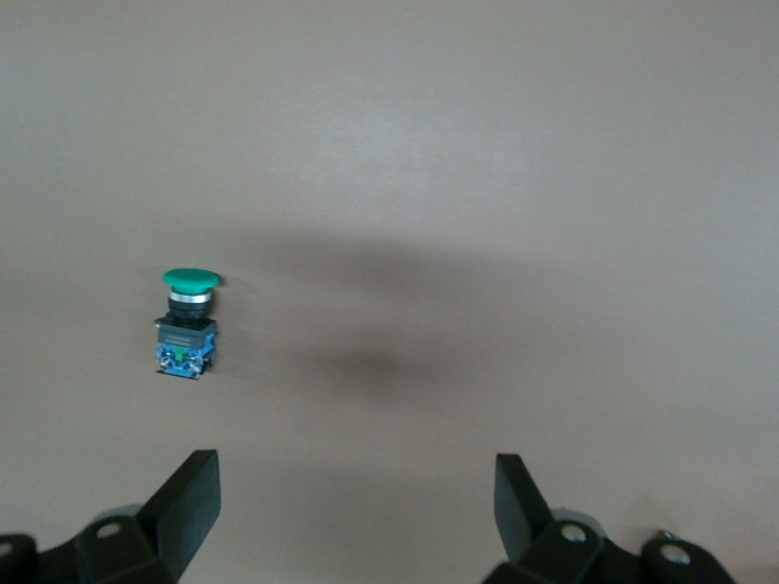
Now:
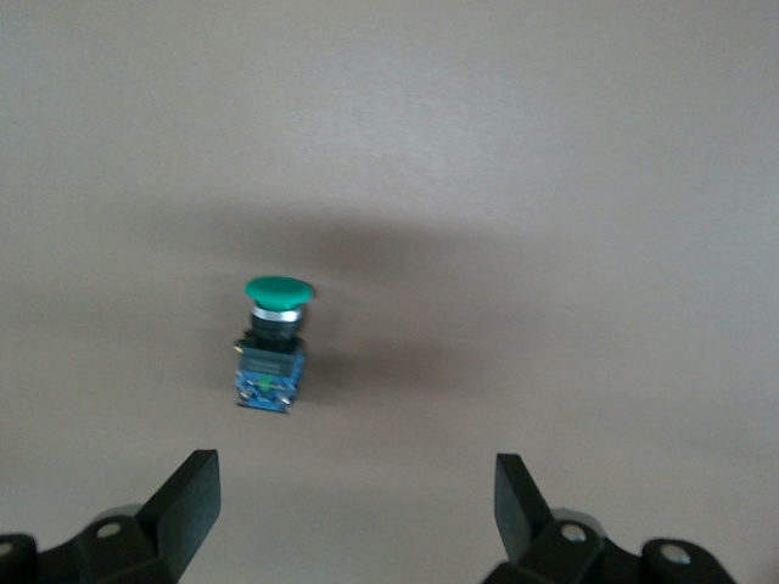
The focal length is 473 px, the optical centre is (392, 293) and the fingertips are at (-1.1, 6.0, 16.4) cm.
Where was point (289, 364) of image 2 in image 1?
[198, 338]
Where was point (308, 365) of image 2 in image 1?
[218, 341]
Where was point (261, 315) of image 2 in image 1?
[174, 298]
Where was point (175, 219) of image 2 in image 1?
[115, 219]
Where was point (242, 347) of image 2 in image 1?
[160, 324]
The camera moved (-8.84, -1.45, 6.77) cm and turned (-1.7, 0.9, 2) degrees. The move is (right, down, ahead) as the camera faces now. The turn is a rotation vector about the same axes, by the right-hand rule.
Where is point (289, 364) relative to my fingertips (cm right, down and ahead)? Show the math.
Match in image 1: (198, 338)
Lens distortion: small
With the camera's turn undone = (198, 338) rotated by (1.7, -0.9, -2) degrees = (191, 331)
Shift in x = 191 - 289 = -98 px
Pixels from centre = 191 - 392 = -201 px
Depth = (focal length * move right - pixels from centre * move ahead) / shift = (473 * (-8.84) - (-201) * 6.77) / (-98) = (-4181.32 - (-1360.77)) / (-98) = -2820.55 / (-98) = 28.8 cm
Right of the camera = (x - centre x) * depth / focal length = (289 - 392) * 28.8 / 473 = -6.3 cm
Down from the camera = (y - centre y) * depth / focal length = (364 - 293) * 28.8 / 473 = 4.3 cm
From the fingertips = (right, down, depth) - fingertips = (-6.3, 4.3, 28.8) - (-1.1, 6.0, 16.4) = (-5.2, -1.7, 12.4) cm
If I closed now, would that point be between the fingertips? no
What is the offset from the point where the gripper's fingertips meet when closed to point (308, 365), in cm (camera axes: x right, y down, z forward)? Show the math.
Match in image 1: (218, 341)
Lens distortion: small
With the camera's turn undone = (218, 341) rotated by (1.7, -0.9, -2) degrees = (212, 333)
Shift in x = 212 - 308 = -96 px
Pixels from centre = 212 - 392 = -180 px
Depth = (focal length * move right - pixels from centre * move ahead) / shift = (473 * (-8.84) - (-180) * 6.77) / (-96) = (-4181.32 - (-1218.6)) / (-96) = -2962.72 / (-96) = 30.9 cm
Right of the camera = (x - centre x) * depth / focal length = (308 - 392) * 30.9 / 473 = -5.5 cm
Down from the camera = (y - centre y) * depth / focal length = (365 - 293) * 30.9 / 473 = 4.7 cm
From the fingertips = (right, down, depth) - fingertips = (-5.5, 4.7, 30.9) - (-1.1, 6.0, 16.4) = (-4.4, -1.3, 14.5) cm
If I closed now, would that point be between the fingertips? no
